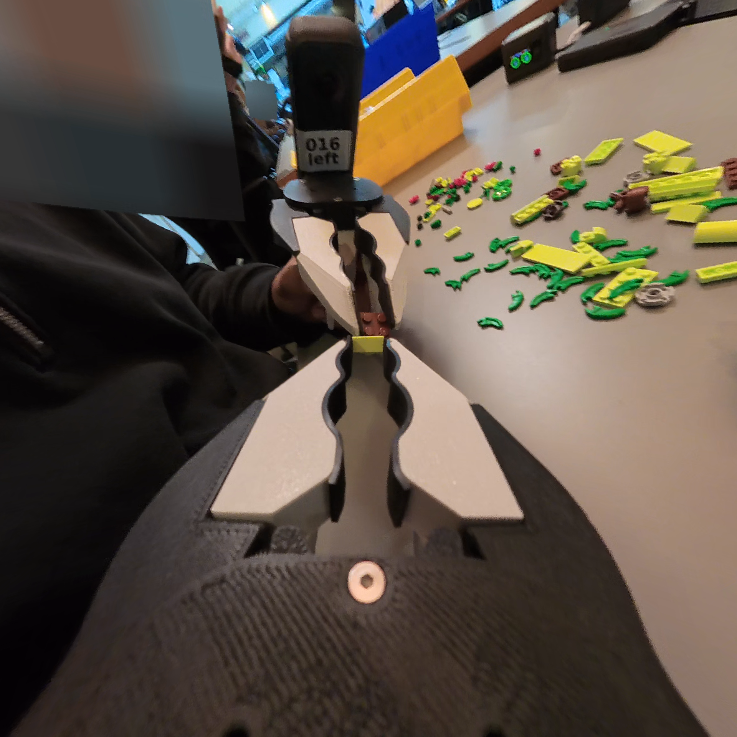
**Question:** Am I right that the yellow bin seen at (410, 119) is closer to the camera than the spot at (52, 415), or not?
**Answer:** No.

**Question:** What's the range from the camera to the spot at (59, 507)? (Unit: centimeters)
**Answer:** 13.9 centimeters.

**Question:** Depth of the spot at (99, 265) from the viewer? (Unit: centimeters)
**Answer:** 21.9 centimeters.

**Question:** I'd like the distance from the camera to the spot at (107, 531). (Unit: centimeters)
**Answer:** 14.9 centimeters.

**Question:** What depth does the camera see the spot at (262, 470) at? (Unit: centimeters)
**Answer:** 7.3 centimeters.

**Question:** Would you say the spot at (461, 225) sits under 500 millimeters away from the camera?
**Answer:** Yes.

